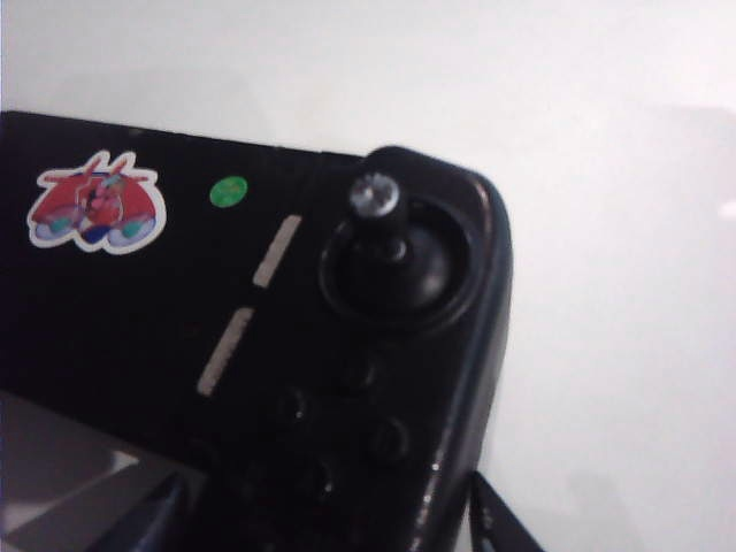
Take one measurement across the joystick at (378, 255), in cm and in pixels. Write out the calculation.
True span ≈ 1.9 cm
Edges: (339, 286), (419, 223)
Span in the image = √((419 - 339)² + (286 - 223)²) = 102 px
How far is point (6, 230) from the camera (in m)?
0.140
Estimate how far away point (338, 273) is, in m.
0.099
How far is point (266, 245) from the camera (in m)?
0.117
